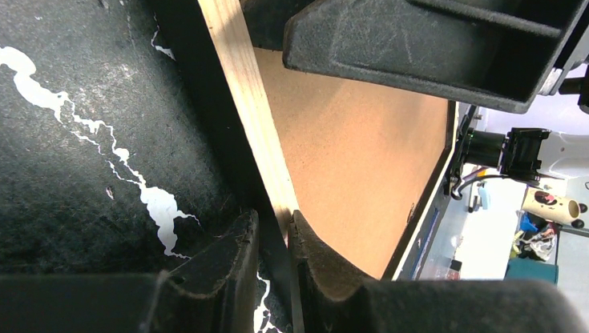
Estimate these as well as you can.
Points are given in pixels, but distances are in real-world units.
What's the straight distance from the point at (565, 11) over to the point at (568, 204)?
about 125.5 inches
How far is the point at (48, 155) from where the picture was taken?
about 3.2 inches
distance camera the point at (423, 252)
about 22.1 inches
